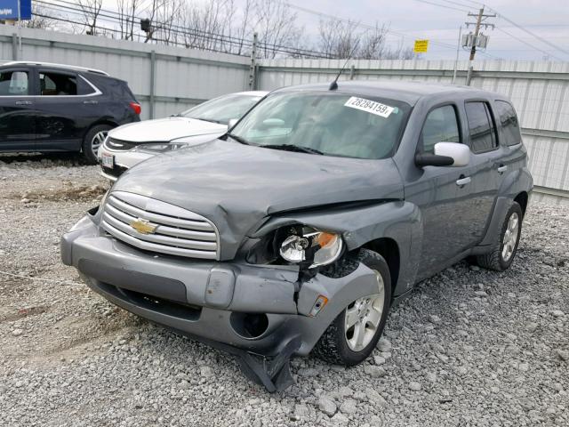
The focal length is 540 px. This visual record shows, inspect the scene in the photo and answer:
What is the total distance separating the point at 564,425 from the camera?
119 inches

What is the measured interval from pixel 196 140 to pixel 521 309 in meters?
4.44

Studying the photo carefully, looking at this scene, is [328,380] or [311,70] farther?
[311,70]

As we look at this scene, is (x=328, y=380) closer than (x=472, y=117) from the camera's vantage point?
Yes

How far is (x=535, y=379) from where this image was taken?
3498mm

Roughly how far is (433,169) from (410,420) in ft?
5.90

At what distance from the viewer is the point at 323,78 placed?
1385 cm

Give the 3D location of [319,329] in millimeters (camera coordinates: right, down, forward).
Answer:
(187, 617, 2867)

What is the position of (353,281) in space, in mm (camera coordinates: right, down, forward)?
(378, 373, 2959)

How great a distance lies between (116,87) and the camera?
10109 millimetres

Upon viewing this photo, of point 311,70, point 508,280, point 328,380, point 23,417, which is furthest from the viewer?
point 311,70

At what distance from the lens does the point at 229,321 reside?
2.79 metres

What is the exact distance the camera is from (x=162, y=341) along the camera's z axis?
3.48 m

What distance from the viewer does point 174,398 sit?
9.54ft

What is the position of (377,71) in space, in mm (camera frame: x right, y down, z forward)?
(2210, -3373, 12820)

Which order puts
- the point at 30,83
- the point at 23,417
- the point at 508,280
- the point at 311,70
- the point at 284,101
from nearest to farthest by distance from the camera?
the point at 23,417 < the point at 284,101 < the point at 508,280 < the point at 30,83 < the point at 311,70

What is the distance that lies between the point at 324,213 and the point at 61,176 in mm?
6975

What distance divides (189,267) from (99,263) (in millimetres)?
603

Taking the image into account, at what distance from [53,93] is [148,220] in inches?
293

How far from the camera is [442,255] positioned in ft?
13.9

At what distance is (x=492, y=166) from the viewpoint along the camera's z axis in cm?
479

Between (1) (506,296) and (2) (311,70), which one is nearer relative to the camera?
(1) (506,296)

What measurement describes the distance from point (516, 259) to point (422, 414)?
12.3ft
